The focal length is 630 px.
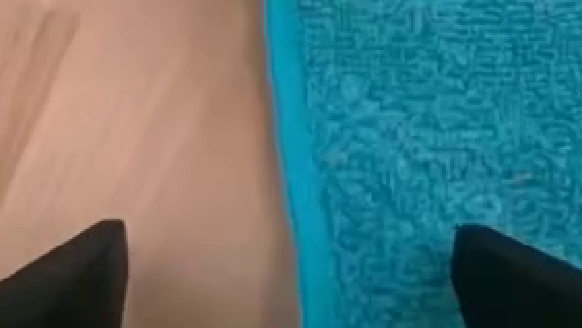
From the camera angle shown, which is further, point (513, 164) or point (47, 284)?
point (513, 164)

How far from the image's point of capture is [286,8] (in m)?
0.13

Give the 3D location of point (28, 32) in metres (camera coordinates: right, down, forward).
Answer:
(-0.054, -0.027, 0.125)

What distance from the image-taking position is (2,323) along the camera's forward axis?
0.07m

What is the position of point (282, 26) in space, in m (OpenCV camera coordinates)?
(-0.002, -0.027, 0.125)

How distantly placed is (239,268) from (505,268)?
4.6 cm

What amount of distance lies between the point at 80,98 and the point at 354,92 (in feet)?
0.18

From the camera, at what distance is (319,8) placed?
0.416 ft

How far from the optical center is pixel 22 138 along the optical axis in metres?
0.12

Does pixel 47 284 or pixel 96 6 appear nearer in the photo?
pixel 47 284

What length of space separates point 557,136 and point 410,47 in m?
0.03

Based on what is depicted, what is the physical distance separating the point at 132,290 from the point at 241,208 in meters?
0.03

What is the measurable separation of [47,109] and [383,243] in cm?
6.9

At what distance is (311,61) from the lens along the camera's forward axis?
0.406 ft

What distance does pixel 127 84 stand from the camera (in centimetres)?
12.5

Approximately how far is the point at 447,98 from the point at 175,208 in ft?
0.18

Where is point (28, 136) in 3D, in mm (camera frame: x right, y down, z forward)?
(-51, -5, 118)

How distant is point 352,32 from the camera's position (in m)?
0.13

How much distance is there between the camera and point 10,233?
11.2 centimetres

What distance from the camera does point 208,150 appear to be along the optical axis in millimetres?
123
